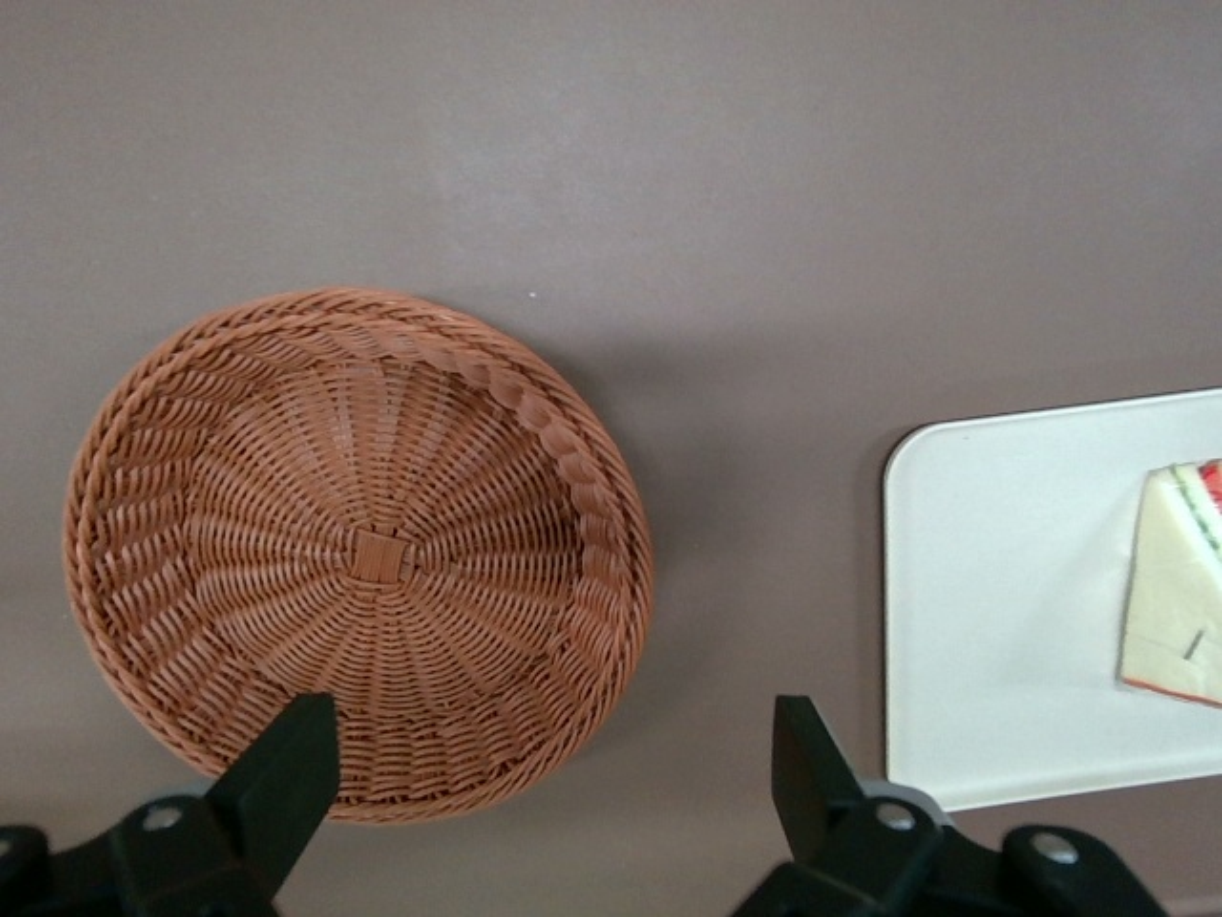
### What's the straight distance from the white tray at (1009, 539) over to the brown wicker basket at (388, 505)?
0.366 m

